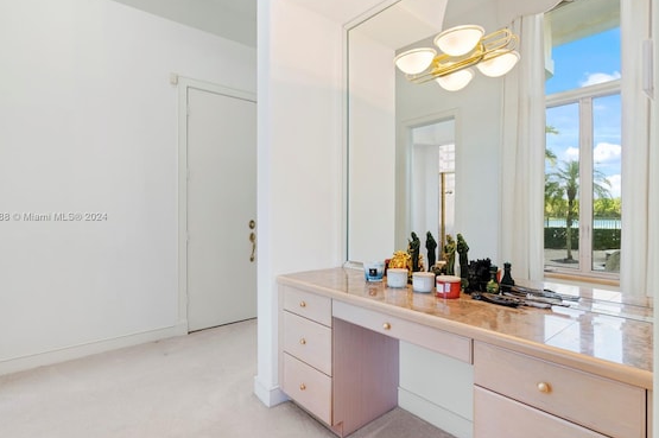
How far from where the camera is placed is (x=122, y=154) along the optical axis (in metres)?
2.98

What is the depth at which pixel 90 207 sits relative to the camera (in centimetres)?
284

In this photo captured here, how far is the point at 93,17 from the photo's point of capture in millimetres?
2823

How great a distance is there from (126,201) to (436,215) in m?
2.56

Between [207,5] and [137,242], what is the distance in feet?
7.83

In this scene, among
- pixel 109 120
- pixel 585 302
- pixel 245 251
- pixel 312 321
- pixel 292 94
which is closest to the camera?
pixel 585 302

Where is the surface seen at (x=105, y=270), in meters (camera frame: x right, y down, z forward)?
(-1.83, 0.42, 2.90)

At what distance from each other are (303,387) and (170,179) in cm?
226

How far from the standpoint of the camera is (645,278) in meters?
1.22

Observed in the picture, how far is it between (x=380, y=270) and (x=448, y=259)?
373 millimetres

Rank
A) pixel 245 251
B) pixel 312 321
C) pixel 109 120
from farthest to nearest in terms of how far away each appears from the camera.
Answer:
pixel 245 251
pixel 109 120
pixel 312 321

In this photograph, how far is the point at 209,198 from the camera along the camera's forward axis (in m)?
3.45

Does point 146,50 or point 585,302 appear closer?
point 585,302

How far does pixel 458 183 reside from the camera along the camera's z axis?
66.9 inches

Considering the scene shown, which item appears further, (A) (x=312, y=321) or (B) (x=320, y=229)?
(B) (x=320, y=229)

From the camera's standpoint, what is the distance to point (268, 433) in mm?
1794

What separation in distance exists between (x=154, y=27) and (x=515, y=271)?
135 inches

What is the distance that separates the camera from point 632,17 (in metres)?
1.23

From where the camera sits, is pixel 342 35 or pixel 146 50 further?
pixel 146 50

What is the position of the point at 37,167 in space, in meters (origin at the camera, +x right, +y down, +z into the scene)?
(-2.15, -0.38, 2.62)

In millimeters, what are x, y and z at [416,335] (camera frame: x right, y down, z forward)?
(323, 433, 1303)

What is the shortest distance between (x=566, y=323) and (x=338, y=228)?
4.70 feet

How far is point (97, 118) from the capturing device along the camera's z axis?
2.86 m
